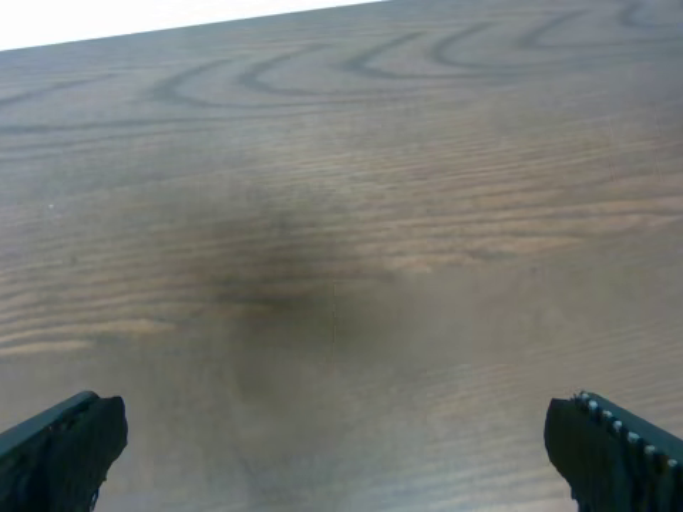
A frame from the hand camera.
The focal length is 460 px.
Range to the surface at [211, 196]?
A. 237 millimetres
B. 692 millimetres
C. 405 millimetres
C.
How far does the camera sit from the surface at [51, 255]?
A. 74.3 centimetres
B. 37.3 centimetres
B.
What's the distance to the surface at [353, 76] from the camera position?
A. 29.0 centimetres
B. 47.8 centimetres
B.
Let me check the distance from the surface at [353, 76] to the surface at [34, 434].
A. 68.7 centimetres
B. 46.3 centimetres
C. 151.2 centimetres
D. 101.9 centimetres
B.
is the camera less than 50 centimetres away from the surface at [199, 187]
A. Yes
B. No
A.
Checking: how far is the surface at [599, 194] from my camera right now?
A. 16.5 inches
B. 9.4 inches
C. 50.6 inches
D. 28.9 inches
A.
